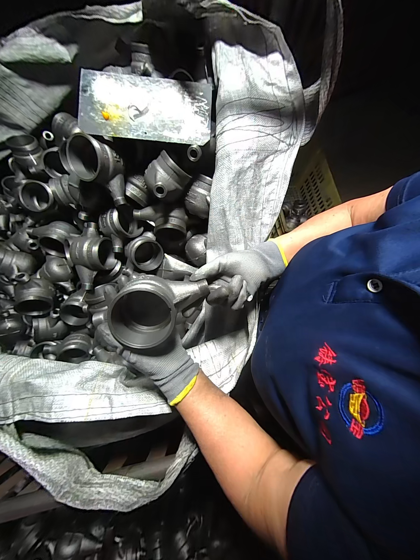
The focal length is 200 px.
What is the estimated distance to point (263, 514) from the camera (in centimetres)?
19.9

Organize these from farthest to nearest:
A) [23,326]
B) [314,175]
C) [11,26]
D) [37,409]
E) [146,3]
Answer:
[314,175]
[23,326]
[11,26]
[146,3]
[37,409]

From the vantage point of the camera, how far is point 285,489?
0.629 ft

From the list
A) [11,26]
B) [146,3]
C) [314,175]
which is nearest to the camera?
[146,3]

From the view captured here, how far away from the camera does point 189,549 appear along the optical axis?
32.31 inches

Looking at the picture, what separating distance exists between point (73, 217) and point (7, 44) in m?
0.396

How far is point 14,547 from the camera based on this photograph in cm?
59.4

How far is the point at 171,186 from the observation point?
0.406m

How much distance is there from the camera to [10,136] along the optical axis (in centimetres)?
60.2

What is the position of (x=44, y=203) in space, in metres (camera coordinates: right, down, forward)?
(-0.504, -0.234, 0.596)

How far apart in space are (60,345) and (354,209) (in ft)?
2.529

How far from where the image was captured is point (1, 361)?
1.056 ft

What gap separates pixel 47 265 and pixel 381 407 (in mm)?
750

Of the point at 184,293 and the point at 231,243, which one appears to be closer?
the point at 184,293

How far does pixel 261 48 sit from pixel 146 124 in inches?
10.34

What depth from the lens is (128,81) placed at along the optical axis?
1.218ft

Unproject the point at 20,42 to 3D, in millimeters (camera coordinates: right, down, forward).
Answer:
(-453, -568, 468)

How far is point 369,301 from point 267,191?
305 mm

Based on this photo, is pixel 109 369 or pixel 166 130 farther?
pixel 166 130

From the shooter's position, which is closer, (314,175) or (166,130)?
(166,130)

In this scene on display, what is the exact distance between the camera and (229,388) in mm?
321

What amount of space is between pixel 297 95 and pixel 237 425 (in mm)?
555

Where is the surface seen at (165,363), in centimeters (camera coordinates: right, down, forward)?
(-6.1, 11.5, 27.0)
